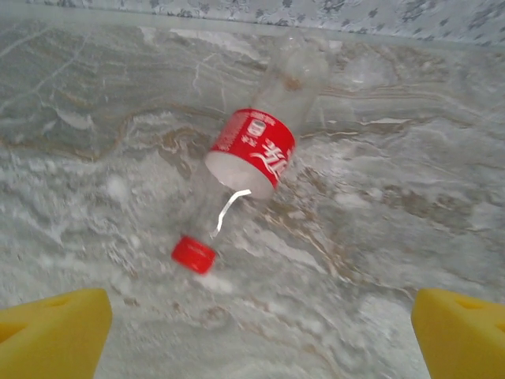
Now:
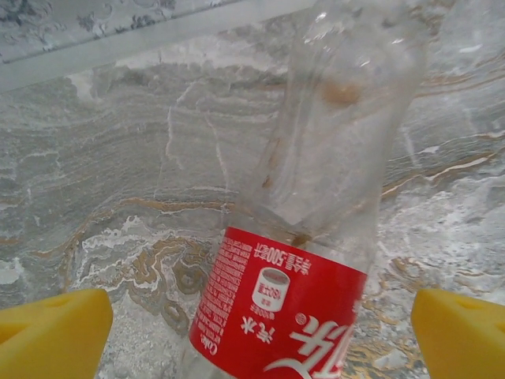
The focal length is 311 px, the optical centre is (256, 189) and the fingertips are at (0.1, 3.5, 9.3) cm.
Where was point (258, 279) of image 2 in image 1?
[251, 123]
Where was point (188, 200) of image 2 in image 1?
[201, 112]
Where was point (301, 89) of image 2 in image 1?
[272, 74]
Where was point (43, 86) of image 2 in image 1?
[123, 27]
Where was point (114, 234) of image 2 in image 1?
[154, 118]
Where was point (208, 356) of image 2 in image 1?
[224, 151]
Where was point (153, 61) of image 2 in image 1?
[193, 36]
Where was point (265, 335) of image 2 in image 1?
[252, 143]
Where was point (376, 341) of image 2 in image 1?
[291, 204]
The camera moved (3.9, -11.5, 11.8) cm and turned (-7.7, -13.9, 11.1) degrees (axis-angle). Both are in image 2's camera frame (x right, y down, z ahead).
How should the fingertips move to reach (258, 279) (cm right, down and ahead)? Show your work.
Same point in image 1: (251, 123)
Lens distortion: small
Corrected for the turn = (251, 123) rotated by (7.7, 13.9, -11.1) degrees = (311, 71)
Parallax in y = 71 - 279 = -208 px
Pixels from centre = 71 - 189 = -118 px
Depth = (focal length * move down - pixels from centre * move ahead) / parallax = (311 * (-11.5) - (-118) * 11.8) / (-208) = (-3576.5 - (-1392.4)) / (-208) = -2184.1 / (-208) = 10.5 cm
Right of the camera = (x - centre x) * depth / focal length = (258 - 256) * 10.5 / 311 = 0.1 cm
Down from the camera = (y - centre y) * depth / focal length = (279 - 189) * 10.5 / 311 = 3.0 cm
Offset = (right, down, depth) - fingertips = (0.1, 3.0, 10.5) - (0.1, 3.5, 9.3) = (0.0, -0.5, 1.2) cm
Between the fingers? maybe
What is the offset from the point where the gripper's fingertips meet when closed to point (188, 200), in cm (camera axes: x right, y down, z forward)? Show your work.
Same point in image 1: (201, 112)
Lens distortion: small
Corrected for the turn = (201, 112) rotated by (7.7, 13.9, -11.1) degrees = (258, 73)
Parallax in y = 73 - 200 = -127 px
Pixels from centre = 73 - 189 = -116 px
Depth = (focal length * move down - pixels from centre * move ahead) / parallax = (311 * (-11.5) - (-116) * 11.8) / (-127) = (-3576.5 - (-1368.8)) / (-127) = -2207.7 / (-127) = 17.4 cm
Right of the camera = (x - centre x) * depth / focal length = (188 - 256) * 17.4 / 311 = -3.8 cm
Down from the camera = (y - centre y) * depth / focal length = (200 - 189) * 17.4 / 311 = 0.6 cm
Offset = (right, down, depth) - fingertips = (-3.8, 0.6, 17.4) - (0.1, 3.5, 9.3) = (-3.9, -2.9, 8.1) cm
Between the fingers? no
